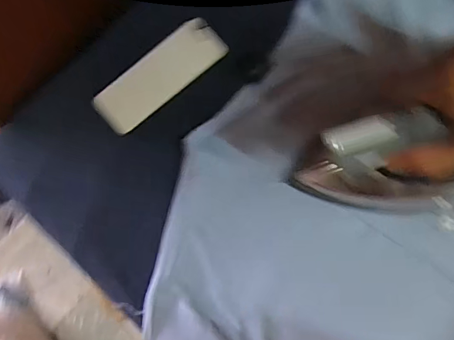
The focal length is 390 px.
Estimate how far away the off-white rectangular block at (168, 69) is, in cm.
35.1
